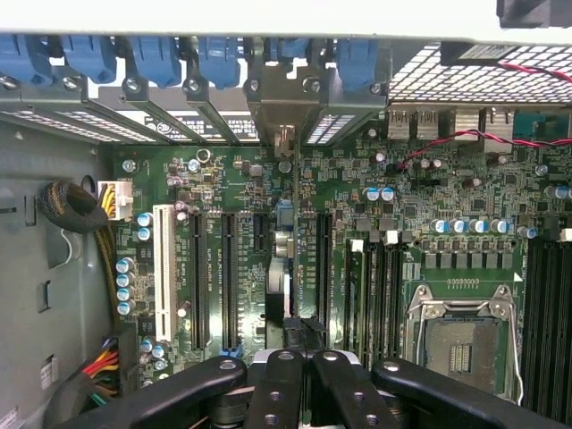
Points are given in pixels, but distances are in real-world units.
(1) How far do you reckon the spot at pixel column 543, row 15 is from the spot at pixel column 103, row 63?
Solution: 11.6 centimetres
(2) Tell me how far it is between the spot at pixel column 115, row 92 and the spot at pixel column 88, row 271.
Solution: 13.0 centimetres
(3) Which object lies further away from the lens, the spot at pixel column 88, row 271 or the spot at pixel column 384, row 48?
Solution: the spot at pixel column 88, row 271
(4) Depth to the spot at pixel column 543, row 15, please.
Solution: 7.8 centimetres
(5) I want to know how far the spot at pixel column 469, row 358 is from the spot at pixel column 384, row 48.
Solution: 21.7 centimetres
